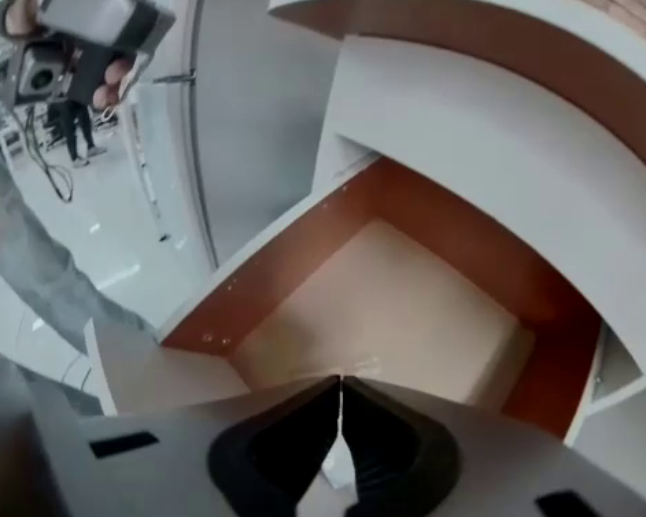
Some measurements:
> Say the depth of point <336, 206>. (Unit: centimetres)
20 centimetres
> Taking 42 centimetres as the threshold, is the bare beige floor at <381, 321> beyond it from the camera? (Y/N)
N
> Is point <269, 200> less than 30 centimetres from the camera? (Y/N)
N
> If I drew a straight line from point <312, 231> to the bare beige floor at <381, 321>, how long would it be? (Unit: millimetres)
130 millimetres
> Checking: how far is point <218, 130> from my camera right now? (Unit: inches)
15 inches
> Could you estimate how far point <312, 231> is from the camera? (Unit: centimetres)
20 centimetres
